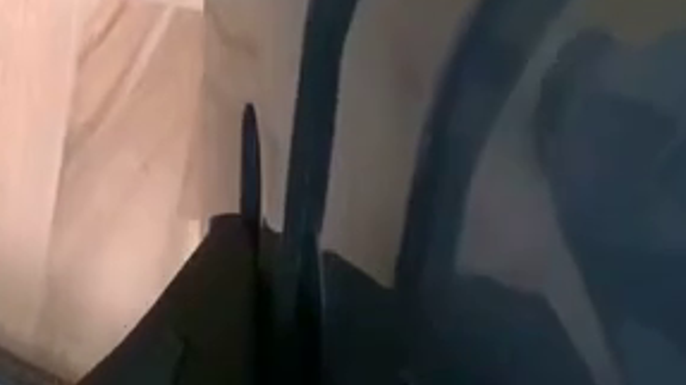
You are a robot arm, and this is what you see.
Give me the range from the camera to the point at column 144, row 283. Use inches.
11.6 in
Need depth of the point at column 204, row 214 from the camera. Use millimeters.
294 mm
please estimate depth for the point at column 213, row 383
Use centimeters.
6.3 cm
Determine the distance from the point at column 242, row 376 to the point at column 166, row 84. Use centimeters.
23.0 cm
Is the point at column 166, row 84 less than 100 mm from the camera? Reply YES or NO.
NO
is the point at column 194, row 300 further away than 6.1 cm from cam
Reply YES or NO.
YES
